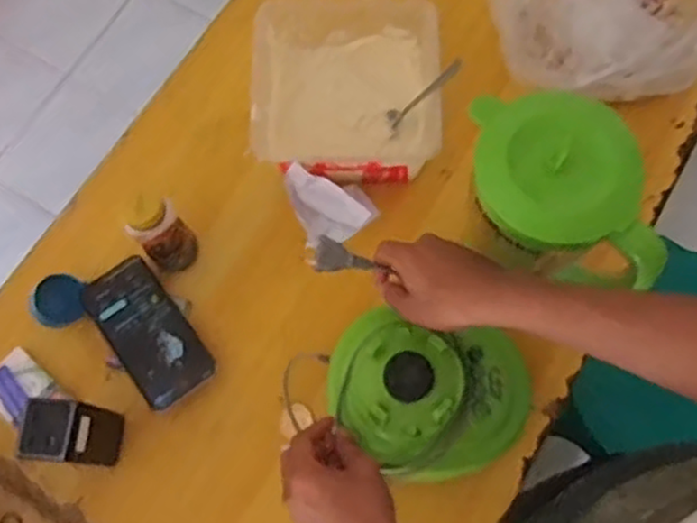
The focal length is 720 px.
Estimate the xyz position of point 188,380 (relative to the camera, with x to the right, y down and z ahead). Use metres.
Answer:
(-0.163, 0.123, 0.746)

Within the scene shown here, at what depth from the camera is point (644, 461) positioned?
0.71 meters

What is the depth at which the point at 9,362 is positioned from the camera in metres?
0.76

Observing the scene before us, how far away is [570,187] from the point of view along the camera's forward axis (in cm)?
55.6

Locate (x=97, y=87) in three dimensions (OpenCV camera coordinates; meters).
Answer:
(-0.549, -0.383, 1.603)

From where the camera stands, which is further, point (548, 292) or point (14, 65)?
point (14, 65)

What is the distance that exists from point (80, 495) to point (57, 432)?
12.6 cm

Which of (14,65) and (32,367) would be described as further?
(14,65)

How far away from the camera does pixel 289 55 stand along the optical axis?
2.631ft

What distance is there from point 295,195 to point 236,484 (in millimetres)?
308

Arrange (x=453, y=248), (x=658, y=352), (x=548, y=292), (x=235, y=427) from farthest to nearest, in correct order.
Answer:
(x=235, y=427), (x=453, y=248), (x=548, y=292), (x=658, y=352)

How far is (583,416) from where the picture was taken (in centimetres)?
103.8

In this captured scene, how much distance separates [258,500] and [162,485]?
9.6cm

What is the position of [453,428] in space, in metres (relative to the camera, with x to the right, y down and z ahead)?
(0.096, 0.152, 0.649)

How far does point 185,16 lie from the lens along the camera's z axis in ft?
5.43

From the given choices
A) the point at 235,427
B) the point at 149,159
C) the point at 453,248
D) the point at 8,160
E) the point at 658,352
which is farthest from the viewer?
the point at 8,160

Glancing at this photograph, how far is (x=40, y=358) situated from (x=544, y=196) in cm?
55.9

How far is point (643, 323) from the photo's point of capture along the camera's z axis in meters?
0.47

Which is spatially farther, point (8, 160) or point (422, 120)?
point (8, 160)

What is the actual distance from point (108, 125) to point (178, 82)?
2.669 ft

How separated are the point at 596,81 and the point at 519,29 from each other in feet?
0.36

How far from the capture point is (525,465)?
28.66 inches

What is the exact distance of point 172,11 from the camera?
1.65 meters
